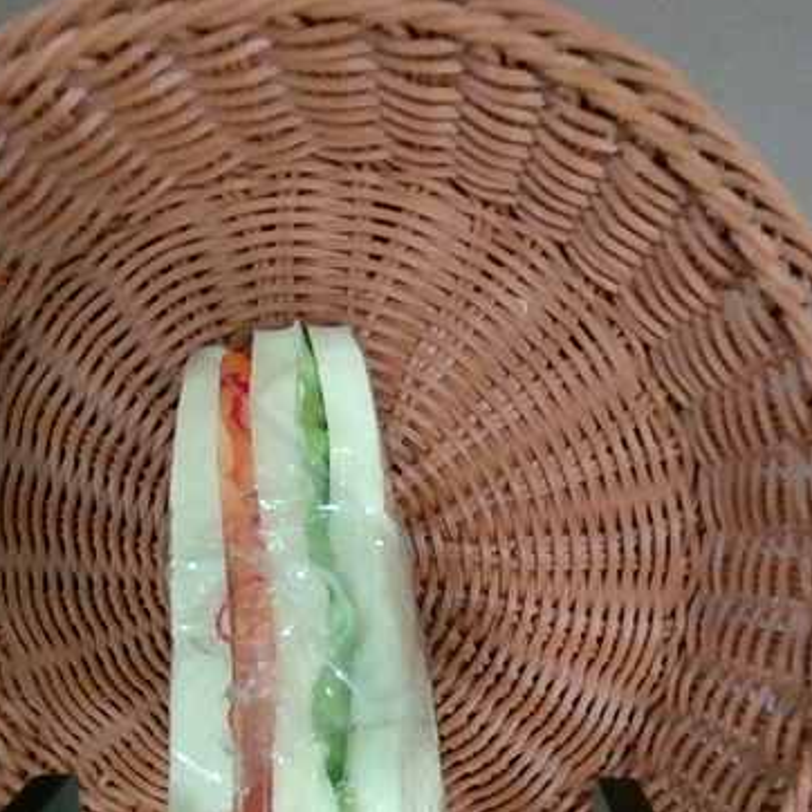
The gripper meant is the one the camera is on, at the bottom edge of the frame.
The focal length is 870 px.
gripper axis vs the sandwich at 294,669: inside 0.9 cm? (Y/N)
N
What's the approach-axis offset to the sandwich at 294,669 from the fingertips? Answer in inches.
0.5 in
